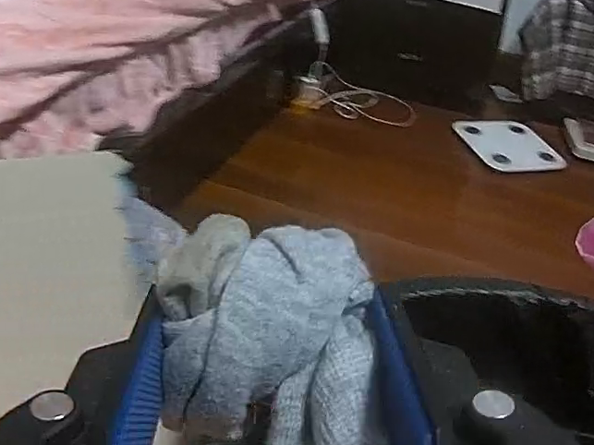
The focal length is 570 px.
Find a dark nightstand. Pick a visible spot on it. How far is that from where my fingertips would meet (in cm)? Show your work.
Where the fingertips would meet: at (269, 300), depth ≈ 13.1 cm
Dark nightstand: at (417, 32), depth ≈ 177.5 cm
Forward = object depth − fingertip depth = 177.5 − 13.1 = 164.4 cm
Right of the fingertips ≈ 47.6 cm
Down from the fingertips ≈ -42.4 cm
Total distance = √(forward² + right² + down²) = √(164.4² + 47.6² + (-42.4)²) = 176.3 cm
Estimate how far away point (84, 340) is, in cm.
29.2
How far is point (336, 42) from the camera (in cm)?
191.0
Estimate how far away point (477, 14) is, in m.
1.664
